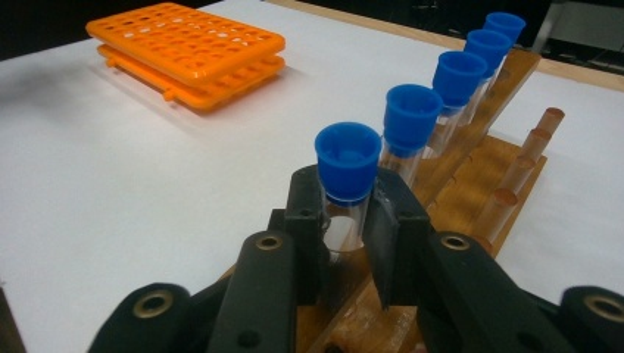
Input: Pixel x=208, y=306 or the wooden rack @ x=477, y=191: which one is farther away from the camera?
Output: wooden rack @ x=477, y=191
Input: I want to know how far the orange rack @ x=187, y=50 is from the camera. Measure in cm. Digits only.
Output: 32.9
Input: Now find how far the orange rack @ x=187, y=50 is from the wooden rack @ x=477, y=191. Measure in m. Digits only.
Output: 0.300
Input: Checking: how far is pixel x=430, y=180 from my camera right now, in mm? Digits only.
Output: 126
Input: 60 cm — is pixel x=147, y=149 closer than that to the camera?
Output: yes
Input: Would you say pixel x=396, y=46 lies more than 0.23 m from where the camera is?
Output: yes
